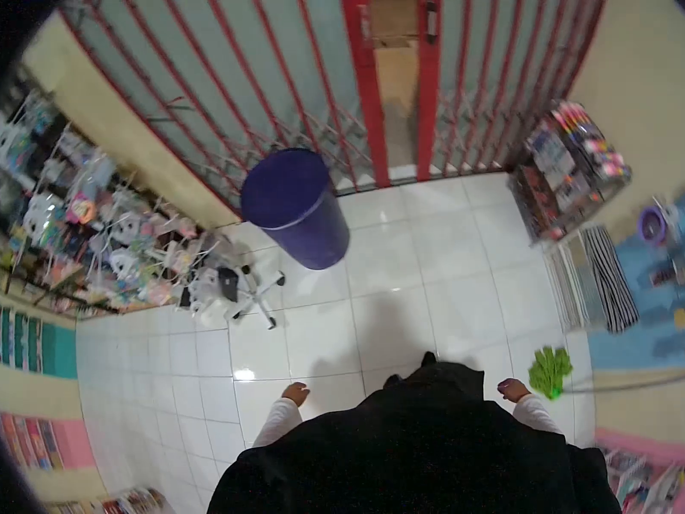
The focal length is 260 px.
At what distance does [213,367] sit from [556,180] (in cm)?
212.7

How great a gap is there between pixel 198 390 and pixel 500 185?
2347 millimetres

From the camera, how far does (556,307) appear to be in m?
1.100

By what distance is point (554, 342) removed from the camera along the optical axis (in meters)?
1.026

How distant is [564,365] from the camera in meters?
0.964

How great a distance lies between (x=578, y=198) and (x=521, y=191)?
21.38 inches

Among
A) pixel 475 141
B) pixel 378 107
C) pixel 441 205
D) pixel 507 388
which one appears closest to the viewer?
pixel 507 388

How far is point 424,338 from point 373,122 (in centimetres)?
107.4

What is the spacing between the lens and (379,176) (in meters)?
1.412

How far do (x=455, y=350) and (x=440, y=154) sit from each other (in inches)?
42.42

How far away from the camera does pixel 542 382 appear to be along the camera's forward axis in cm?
96.2

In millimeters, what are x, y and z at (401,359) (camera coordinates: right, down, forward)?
(284, 507, 1212)

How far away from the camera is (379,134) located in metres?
1.173

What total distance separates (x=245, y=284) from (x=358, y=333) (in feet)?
2.292

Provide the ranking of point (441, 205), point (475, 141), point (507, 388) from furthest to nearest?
point (441, 205) → point (475, 141) → point (507, 388)

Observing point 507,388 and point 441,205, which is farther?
point 441,205

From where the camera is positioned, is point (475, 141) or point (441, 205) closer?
point (475, 141)

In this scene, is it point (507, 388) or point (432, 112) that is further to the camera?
point (432, 112)

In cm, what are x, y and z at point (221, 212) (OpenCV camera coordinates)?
(-77.5, -28.7, 153.8)

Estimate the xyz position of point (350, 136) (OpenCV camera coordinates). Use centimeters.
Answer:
(3.2, -61.1, 123.6)

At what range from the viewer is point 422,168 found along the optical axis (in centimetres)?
141.2

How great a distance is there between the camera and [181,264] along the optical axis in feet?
2.468

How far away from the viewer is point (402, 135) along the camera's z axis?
202.4cm
